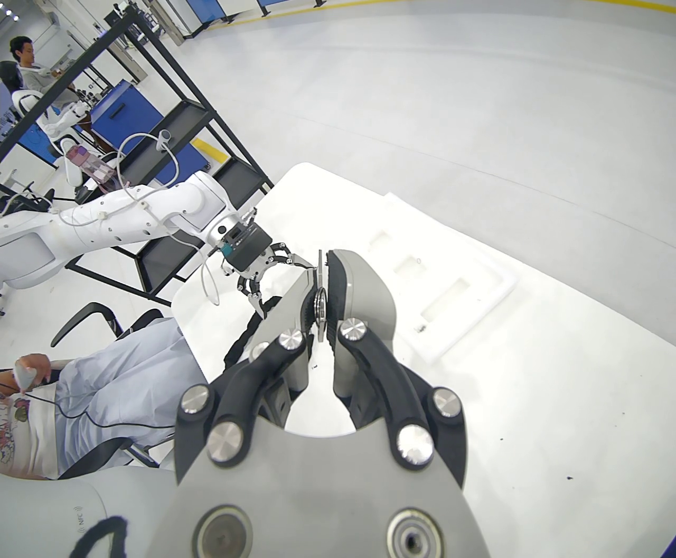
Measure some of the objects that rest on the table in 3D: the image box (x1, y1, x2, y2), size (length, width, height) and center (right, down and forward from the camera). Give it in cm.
- white foam tray: [357, 193, 518, 364], [28.9, 20.7, 3.6], [14.5, -1.9, 48.7] cm

